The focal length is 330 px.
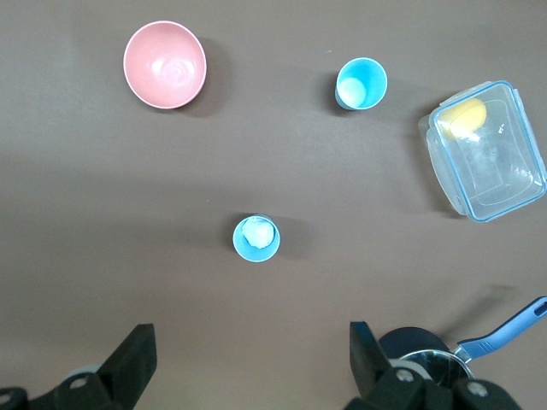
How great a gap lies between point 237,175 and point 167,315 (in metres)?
0.31

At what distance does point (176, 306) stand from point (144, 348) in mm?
543

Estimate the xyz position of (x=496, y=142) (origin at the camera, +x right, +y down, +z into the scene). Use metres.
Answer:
(0.356, -0.104, 0.529)

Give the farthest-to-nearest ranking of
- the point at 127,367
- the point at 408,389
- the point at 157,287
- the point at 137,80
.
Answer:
the point at 157,287 > the point at 137,80 > the point at 127,367 > the point at 408,389

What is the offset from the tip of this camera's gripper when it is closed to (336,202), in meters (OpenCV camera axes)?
(0.121, -0.066, 0.438)

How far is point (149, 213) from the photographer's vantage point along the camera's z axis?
2.013ft

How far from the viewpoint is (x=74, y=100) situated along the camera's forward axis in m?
0.58

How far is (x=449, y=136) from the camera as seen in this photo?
51.9 cm

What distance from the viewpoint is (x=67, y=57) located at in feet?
1.88

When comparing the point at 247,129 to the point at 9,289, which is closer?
the point at 247,129

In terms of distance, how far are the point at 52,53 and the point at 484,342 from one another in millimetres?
893

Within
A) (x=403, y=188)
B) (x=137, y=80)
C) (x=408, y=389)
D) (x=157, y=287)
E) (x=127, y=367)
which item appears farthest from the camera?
(x=157, y=287)

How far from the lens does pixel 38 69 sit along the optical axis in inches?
22.68

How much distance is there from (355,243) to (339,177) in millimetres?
126

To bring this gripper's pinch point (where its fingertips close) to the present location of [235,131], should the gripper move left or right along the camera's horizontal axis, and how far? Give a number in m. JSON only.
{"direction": "left", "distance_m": 0.060}

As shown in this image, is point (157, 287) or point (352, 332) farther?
point (157, 287)

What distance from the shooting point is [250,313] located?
2.106 ft

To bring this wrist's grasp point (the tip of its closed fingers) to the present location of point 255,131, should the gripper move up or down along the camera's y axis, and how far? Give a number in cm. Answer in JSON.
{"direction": "up", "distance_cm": 19.1}

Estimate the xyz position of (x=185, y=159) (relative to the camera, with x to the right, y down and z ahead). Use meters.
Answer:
(-0.162, -0.085, 0.596)

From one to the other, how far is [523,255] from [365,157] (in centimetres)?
35.1

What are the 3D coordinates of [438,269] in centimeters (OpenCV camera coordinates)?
(30.7, 11.9, 61.8)

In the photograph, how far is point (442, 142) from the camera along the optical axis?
511 millimetres

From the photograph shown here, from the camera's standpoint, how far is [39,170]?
60.5 cm

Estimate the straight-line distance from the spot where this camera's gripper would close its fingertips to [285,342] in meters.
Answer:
0.53

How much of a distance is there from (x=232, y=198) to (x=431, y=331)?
46.3 cm

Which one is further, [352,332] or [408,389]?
[352,332]

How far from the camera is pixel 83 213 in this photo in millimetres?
617
